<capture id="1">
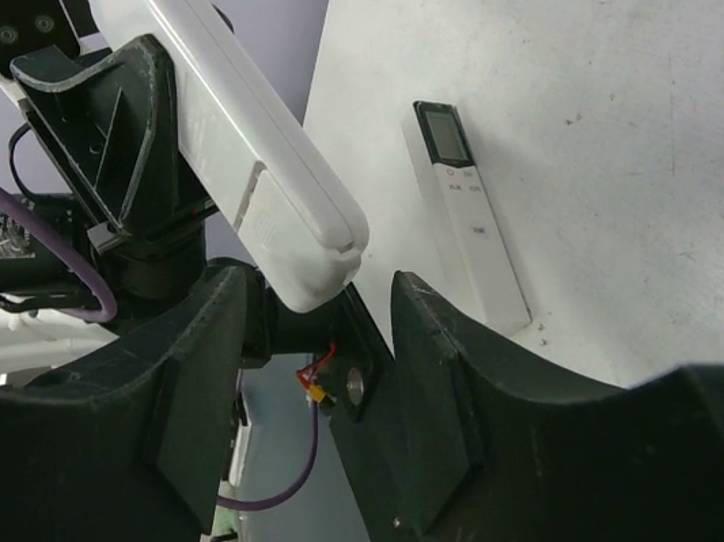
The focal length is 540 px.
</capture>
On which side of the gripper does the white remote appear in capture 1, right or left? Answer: Right.
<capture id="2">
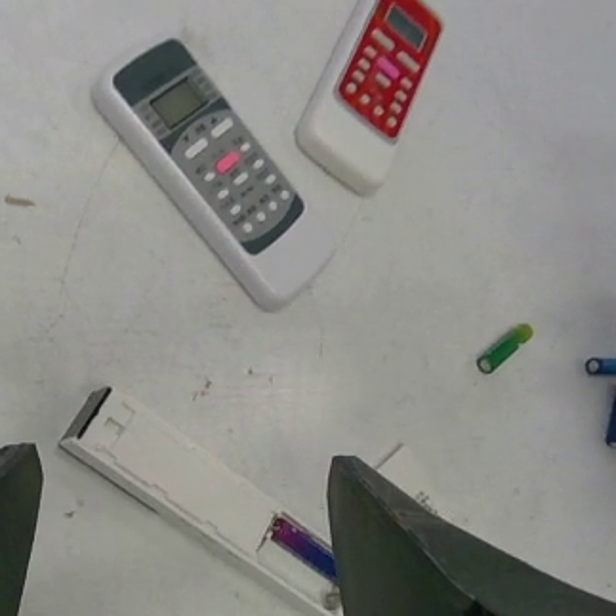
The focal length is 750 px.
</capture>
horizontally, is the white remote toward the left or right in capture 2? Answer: Left.
